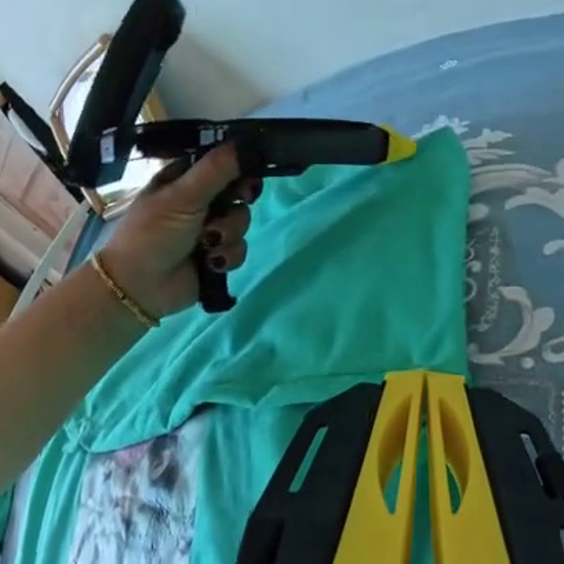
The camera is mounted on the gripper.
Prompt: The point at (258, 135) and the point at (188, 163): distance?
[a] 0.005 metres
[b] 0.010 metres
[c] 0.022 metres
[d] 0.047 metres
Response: [d] 0.047 metres

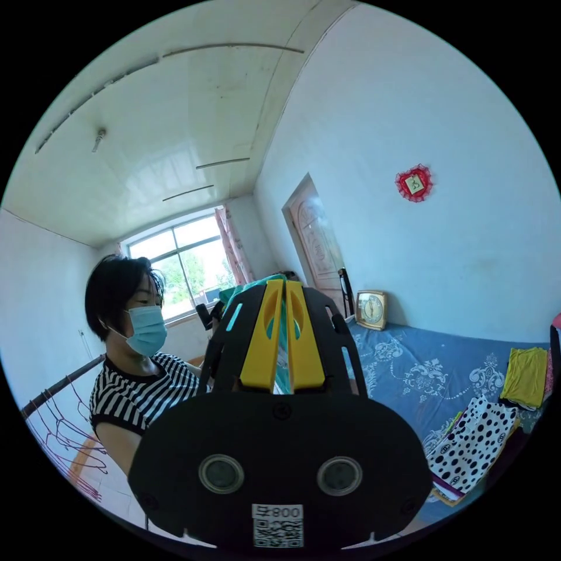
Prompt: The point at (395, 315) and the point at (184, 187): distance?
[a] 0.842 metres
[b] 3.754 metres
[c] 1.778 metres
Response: [b] 3.754 metres

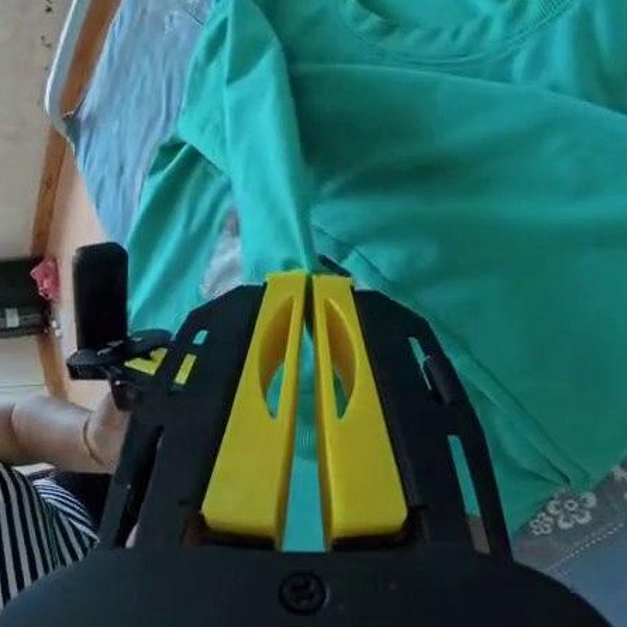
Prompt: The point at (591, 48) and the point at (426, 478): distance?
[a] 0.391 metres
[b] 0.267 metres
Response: [b] 0.267 metres

